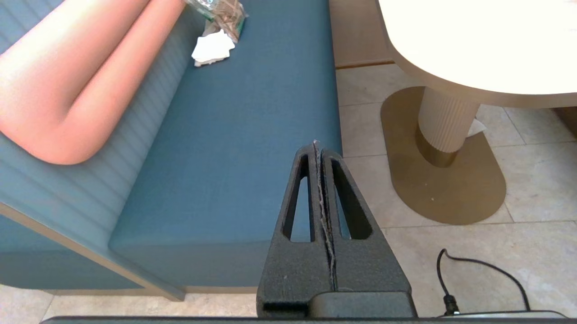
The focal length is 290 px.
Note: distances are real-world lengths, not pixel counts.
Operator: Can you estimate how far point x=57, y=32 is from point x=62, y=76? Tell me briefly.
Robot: approx 3.5 inches
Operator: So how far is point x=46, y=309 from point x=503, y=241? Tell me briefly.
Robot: Around 62.5 inches.
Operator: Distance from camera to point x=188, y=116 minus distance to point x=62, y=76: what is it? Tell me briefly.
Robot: The gap is 12.7 inches.
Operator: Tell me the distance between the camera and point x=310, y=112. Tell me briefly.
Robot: It's about 31.0 inches away.
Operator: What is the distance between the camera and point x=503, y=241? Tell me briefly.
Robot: 37.5 inches or so.
